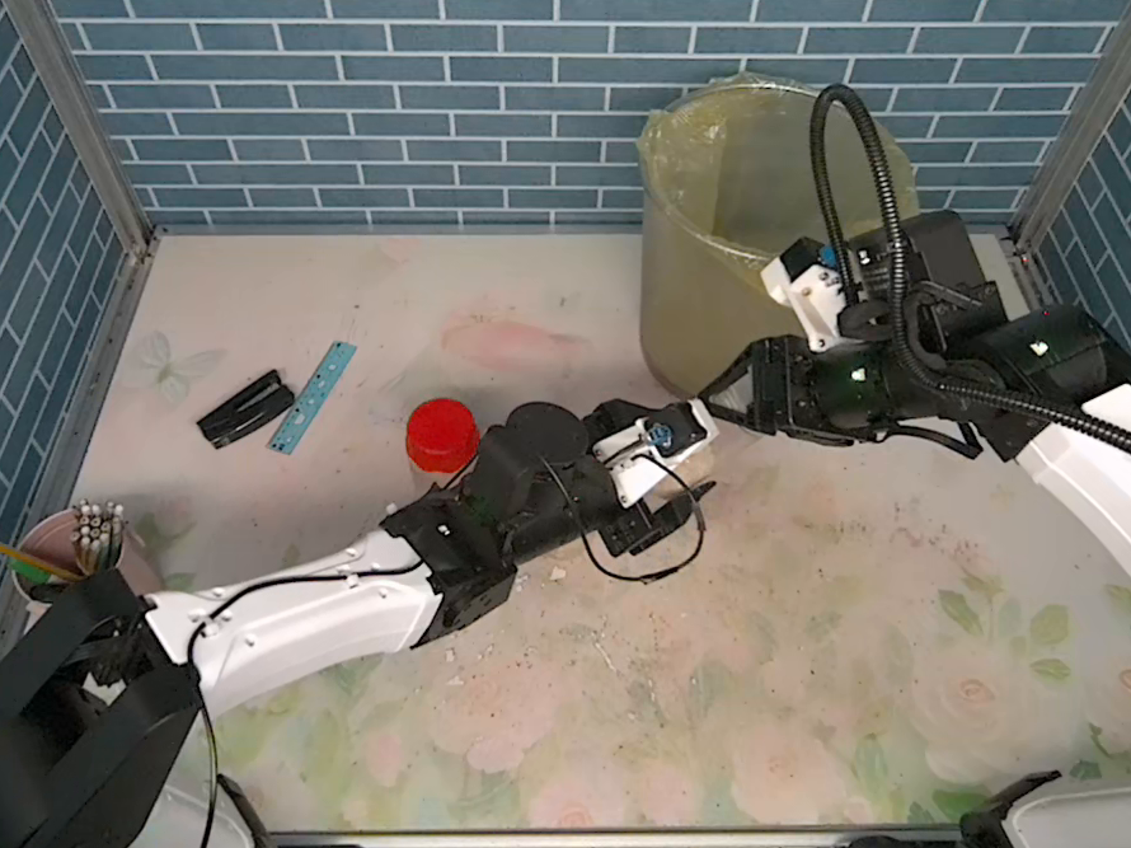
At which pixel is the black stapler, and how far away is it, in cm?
(261, 401), 103.4 cm
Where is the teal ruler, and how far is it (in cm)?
(318, 390), 107.4 cm
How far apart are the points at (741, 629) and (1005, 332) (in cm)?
48.7
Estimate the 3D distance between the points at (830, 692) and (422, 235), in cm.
74.4
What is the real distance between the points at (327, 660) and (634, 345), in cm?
63.8
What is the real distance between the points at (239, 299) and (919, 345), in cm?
86.0
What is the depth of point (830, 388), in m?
0.63
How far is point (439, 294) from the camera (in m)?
1.17
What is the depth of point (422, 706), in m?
0.85
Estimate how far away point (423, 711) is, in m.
0.85
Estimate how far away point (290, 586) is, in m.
0.53
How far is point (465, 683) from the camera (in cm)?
86.6
